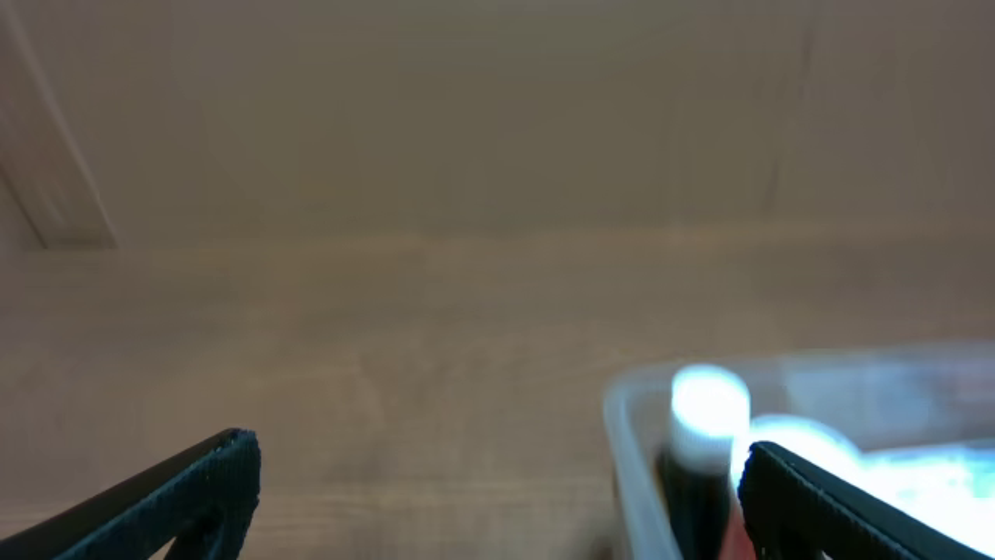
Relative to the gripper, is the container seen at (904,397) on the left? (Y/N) N
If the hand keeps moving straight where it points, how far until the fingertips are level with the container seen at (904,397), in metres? 0.119 metres
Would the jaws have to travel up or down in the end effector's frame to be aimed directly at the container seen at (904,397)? down
